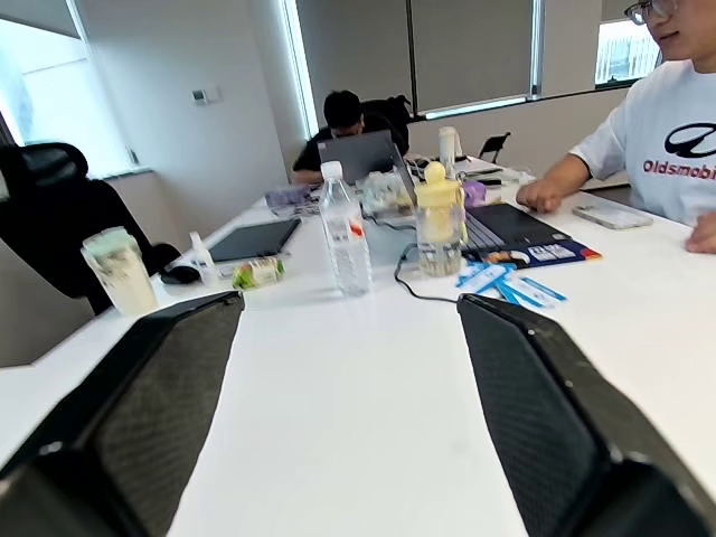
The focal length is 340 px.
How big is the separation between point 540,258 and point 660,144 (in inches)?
16.19

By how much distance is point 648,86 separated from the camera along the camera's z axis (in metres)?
0.763

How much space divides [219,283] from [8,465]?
774 millimetres

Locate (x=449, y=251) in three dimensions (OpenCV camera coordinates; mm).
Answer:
(157, -63, 602)

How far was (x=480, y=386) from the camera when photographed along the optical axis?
0.089m

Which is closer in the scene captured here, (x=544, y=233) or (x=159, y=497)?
(x=159, y=497)

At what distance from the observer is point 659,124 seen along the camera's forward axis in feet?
2.410

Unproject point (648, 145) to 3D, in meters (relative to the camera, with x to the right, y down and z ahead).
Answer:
(0.652, -0.319, 0.764)

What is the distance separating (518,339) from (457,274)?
58.8 cm

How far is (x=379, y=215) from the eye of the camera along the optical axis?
1038 mm

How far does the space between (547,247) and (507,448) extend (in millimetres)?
725

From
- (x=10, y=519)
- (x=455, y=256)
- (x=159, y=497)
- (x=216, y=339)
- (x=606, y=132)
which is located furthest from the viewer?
(x=606, y=132)

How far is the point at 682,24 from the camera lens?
22.42 inches

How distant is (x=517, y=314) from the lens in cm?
7.4

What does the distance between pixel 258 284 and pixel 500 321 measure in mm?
758

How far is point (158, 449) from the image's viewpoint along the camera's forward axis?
6.1 centimetres

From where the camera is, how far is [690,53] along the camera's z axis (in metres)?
0.606

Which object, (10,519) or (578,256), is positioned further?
(578,256)

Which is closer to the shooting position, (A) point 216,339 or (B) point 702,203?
(A) point 216,339

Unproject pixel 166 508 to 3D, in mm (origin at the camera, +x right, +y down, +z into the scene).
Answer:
(-35, 40, 62)

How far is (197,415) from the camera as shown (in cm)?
7.3

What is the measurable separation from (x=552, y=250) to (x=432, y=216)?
0.922 ft

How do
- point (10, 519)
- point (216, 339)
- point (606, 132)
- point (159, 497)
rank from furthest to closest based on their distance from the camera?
point (606, 132)
point (216, 339)
point (159, 497)
point (10, 519)
